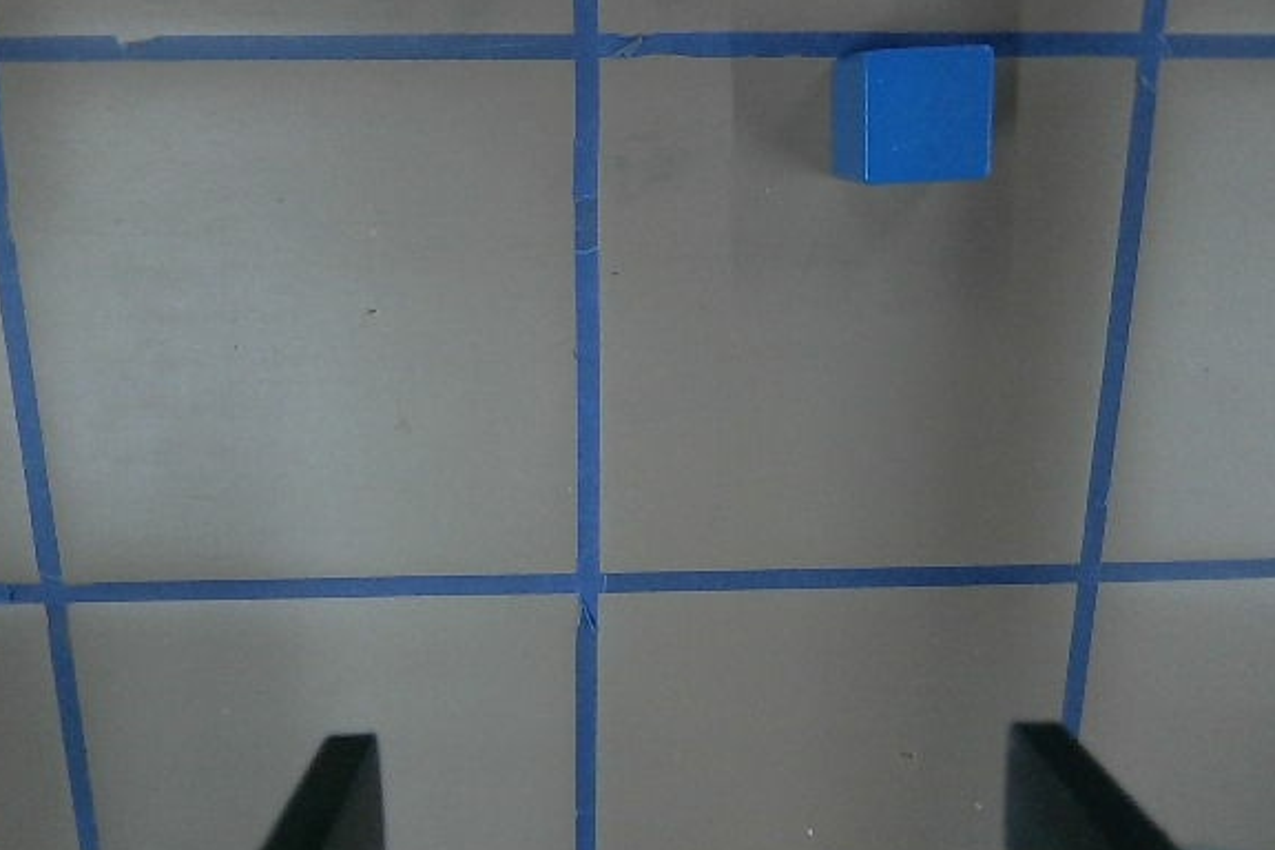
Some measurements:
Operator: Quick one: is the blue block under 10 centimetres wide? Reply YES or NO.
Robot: YES
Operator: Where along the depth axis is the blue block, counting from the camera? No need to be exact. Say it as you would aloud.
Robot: Thirty-nine centimetres
